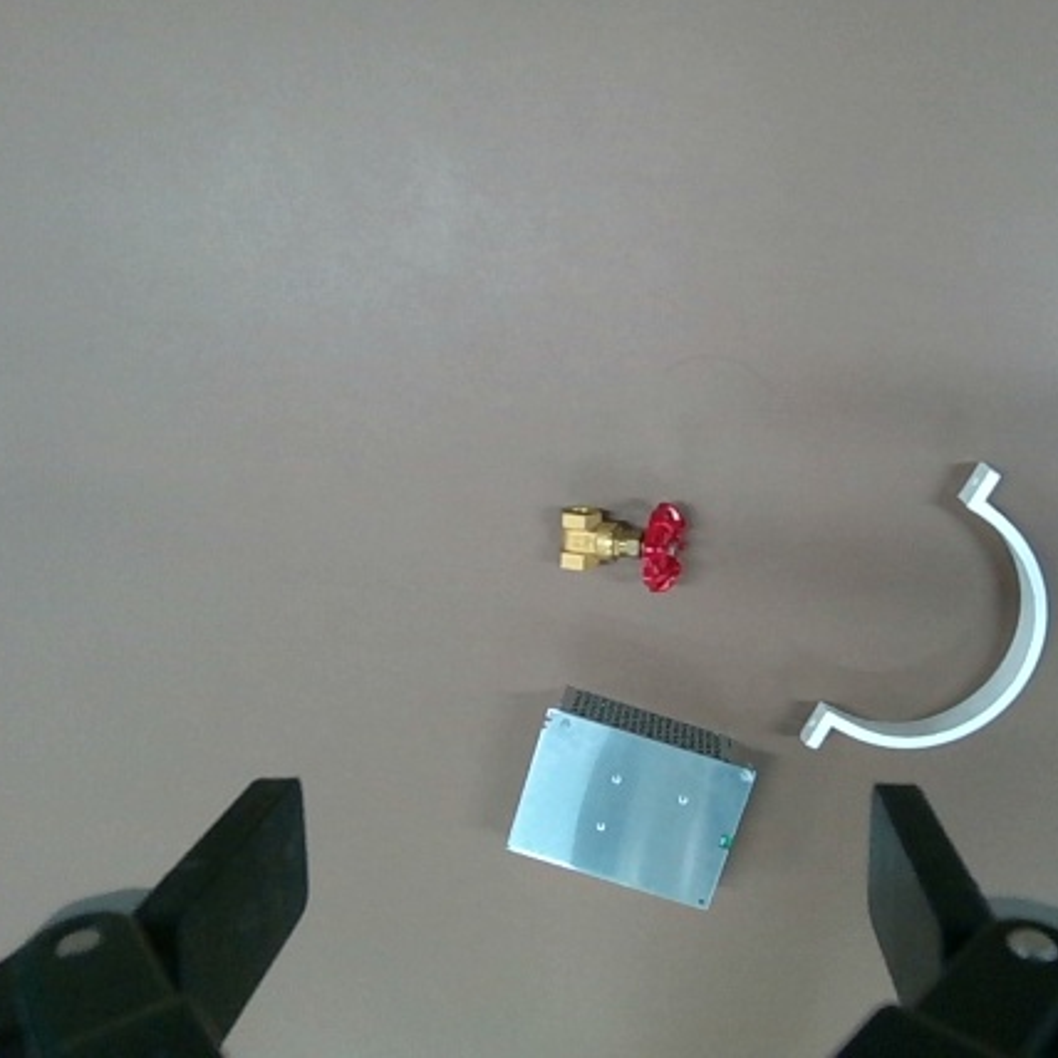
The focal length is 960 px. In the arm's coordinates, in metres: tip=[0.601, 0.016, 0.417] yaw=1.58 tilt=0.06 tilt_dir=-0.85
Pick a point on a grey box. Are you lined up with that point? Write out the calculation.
Grey box: pixel (635, 796)
Where the gripper would land: (663, 487)
Gap right in the image ~ -0.020 m
Gap up in the image ~ -0.183 m
Image right, in the arm's axes = (cos(yaw), sin(yaw)) = (cos(1.58), sin(1.58)) = (-0.009, 1.000)
Image up, in the arm's axes = (-sin(yaw), cos(yaw)) = (-1.000, -0.009)
Move = gap right * image right + gap up * image up = -0.020 * (-0.009, 1.000) + (-0.183) * (-1.000, -0.009) = (0.183, -0.018) m
Target = tip + move = (0.601, 0.016) + (0.183, -0.018) = (0.784, -0.002) m
Length of the move = sqrt(0.183**2 + (-0.018)**2) = 0.184 m
Lined up (within 0.02 m)? 0.184 >= 0.02, so no
